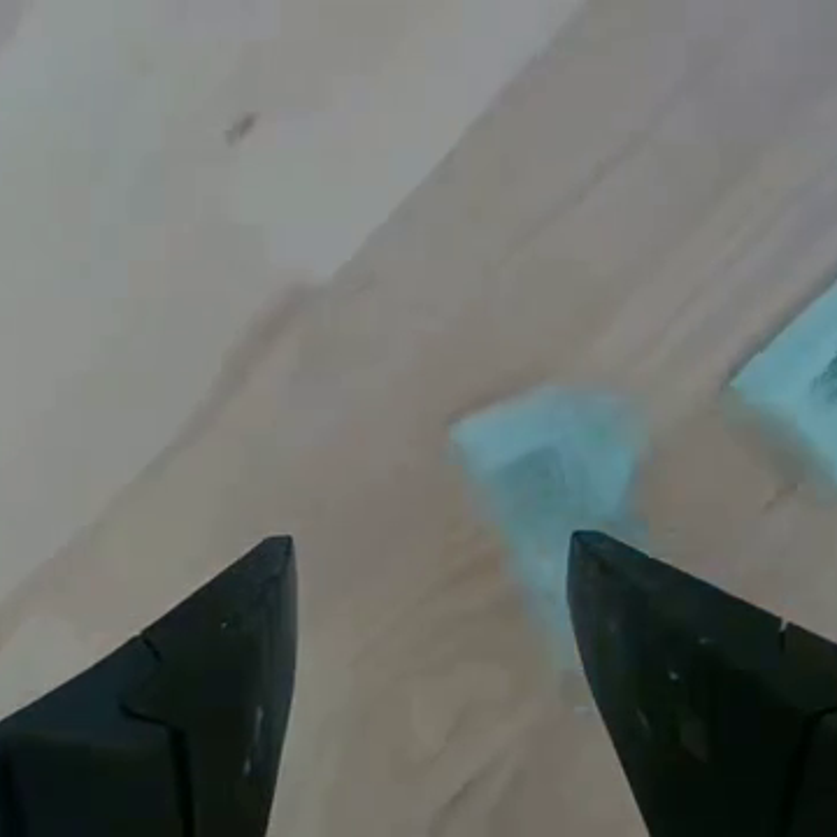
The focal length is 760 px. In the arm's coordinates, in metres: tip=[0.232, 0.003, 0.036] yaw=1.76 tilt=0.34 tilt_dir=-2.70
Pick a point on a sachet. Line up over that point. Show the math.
Sachet: at (542, 473)
Going straight down, the gripper lands at: (426, 513)
Gap right in the image ≈ 0.023 m
Gap up in the image ≈ 0.009 m
Image right, in the arm's axes = (cos(yaw), sin(yaw)) = (cos(1.76), sin(1.76)) = (-0.188, 0.982)
Image up, in the arm's axes = (-sin(yaw), cos(yaw)) = (-0.982, -0.188)
Move = gap right · image right + gap up · image up = 0.023 · (-0.188, 0.982) + 0.009 · (-0.982, -0.188) = (-0.013, 0.021) m
Goal = tip + move = (0.232, 0.003) + (-0.013, 0.021) = (0.219, 0.024) m
Length of the move = √((-0.013)² + 0.021²) = 0.025 m
Lined up already (within 0.02 m)? 0.025 ≥ 0.02, so no
